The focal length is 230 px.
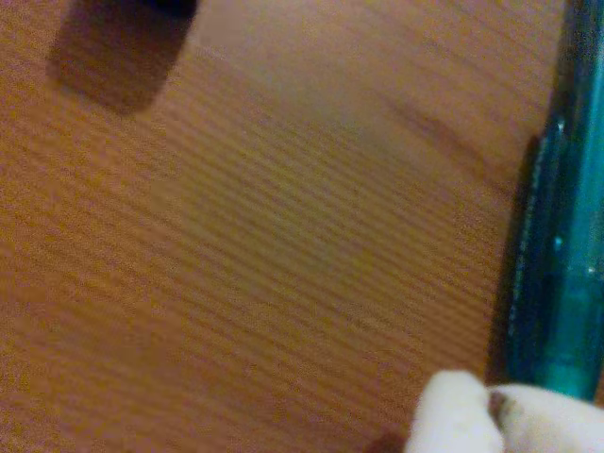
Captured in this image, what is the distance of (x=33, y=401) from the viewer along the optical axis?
6.1cm

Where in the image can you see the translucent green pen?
(564,236)
